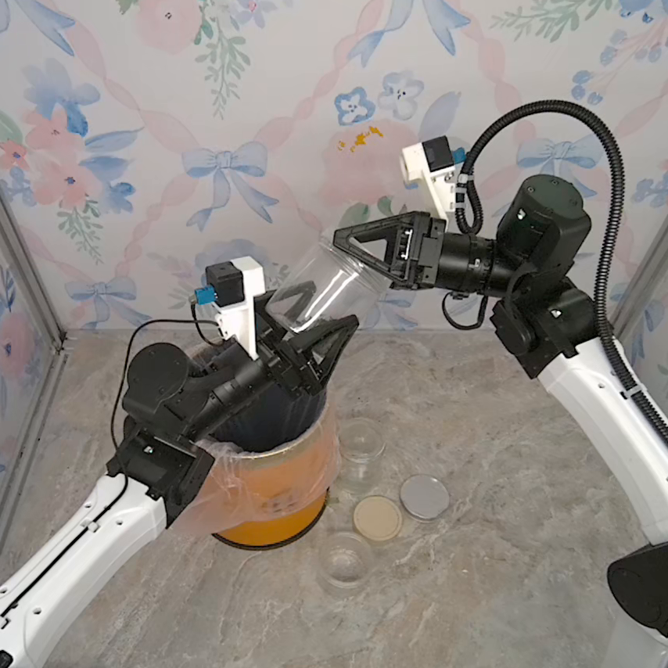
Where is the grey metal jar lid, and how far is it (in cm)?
(421, 497), 99.2 cm
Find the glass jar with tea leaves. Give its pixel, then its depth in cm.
(360, 440), 93.7 cm
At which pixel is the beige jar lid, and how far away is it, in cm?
(375, 518), 95.8 cm
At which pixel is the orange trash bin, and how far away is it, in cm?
(281, 498), 82.2 cm
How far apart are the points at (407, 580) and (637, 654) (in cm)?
37.1
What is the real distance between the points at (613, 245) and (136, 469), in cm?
47.2
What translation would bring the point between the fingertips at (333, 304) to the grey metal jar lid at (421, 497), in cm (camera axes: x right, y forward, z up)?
16.9, 38.2, -26.8
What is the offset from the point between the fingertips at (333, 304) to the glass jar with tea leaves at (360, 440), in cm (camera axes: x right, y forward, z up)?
6.2, 32.7, -16.8
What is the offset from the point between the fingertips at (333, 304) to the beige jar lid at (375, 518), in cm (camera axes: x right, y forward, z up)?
8.8, 34.8, -29.6
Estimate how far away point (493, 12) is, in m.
0.820
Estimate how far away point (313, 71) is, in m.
0.880
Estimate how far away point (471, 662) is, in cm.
83.0
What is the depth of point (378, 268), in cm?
55.8
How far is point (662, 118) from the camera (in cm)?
92.0
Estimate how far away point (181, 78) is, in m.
0.877
